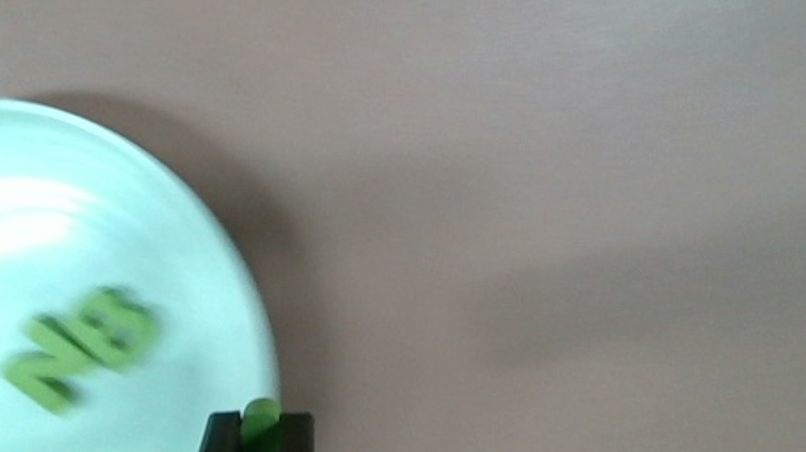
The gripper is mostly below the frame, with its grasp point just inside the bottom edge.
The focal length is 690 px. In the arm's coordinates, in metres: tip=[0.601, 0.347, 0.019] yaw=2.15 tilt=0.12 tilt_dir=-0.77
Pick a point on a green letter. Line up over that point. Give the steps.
Green letter: at (258, 420)
Going straight down, the gripper lands at: (280, 393)
Error right in the picture ≈ 0.002 m
Error up in the picture ≈ 0.012 m (as if seen from straight overhead; perspective puts the point's pixel below the landing spot)
Picture right, in the arm's axes = (cos(yaw), sin(yaw)) = (cos(2.15), sin(2.15)) = (-0.547, 0.837)
Picture up, in the arm's axes = (-sin(yaw), cos(yaw)) = (-0.837, -0.547)
Move = error right * picture right + error up * picture up = 0.002 * (-0.547, 0.837) + 0.012 * (-0.837, -0.547) = (-0.011, -0.005) m
New position = tip + move = (0.601, 0.347) + (-0.011, -0.005) = (0.590, 0.342) m
Length of the move = sqrt((-0.011)^2 + (-0.005)^2) = 0.012 m
Already lined up (within 0.02 m)? 0.012 < 0.02, so yes
